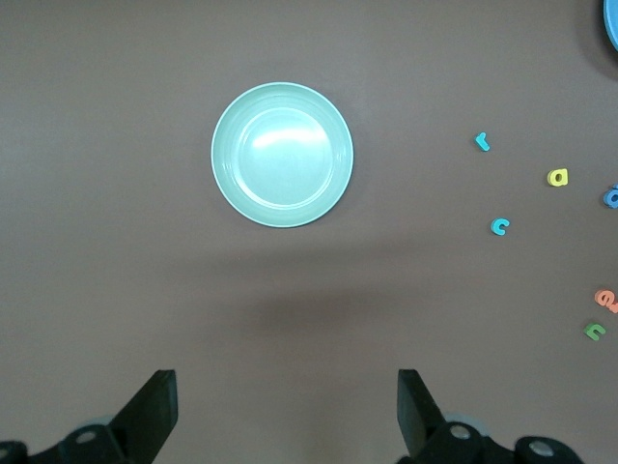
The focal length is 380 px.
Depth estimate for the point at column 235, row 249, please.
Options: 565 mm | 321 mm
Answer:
565 mm
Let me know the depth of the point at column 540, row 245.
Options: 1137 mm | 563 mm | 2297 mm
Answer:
563 mm
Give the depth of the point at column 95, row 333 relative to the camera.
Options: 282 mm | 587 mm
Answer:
587 mm
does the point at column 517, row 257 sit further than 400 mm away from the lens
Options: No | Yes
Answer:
Yes
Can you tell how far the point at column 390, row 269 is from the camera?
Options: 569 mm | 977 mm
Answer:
569 mm
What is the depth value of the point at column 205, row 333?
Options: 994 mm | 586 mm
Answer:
586 mm
